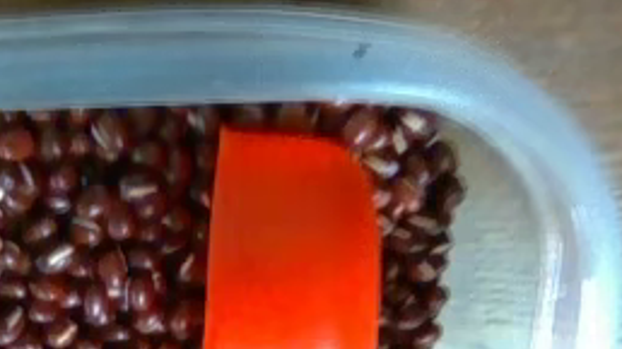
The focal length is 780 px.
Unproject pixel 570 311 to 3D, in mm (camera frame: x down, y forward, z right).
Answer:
(22, 129, 40)

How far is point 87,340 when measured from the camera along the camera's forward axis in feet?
0.470

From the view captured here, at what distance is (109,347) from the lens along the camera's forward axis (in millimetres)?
145

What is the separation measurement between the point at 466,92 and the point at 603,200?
27 millimetres

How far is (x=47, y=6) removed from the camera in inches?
6.84

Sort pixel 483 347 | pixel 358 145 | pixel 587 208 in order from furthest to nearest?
pixel 483 347, pixel 358 145, pixel 587 208

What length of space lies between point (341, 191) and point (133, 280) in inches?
1.64

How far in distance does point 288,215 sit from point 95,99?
0.038m

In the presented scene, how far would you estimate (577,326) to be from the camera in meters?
0.129

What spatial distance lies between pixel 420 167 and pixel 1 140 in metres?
0.075

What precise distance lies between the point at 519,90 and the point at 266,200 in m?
0.042

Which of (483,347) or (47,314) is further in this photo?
(483,347)

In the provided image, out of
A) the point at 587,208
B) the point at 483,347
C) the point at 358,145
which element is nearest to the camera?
the point at 587,208

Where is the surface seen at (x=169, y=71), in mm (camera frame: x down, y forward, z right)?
(-15, 110, -20)

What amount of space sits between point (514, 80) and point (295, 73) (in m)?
0.031

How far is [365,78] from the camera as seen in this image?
0.111 metres

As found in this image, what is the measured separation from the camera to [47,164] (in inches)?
5.26

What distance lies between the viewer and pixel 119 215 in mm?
137

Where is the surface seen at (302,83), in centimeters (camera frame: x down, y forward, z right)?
(-1.3, 11.1, -0.2)

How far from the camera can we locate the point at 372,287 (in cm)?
13.3

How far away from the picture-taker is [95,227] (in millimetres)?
136

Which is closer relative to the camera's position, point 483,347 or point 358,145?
point 358,145
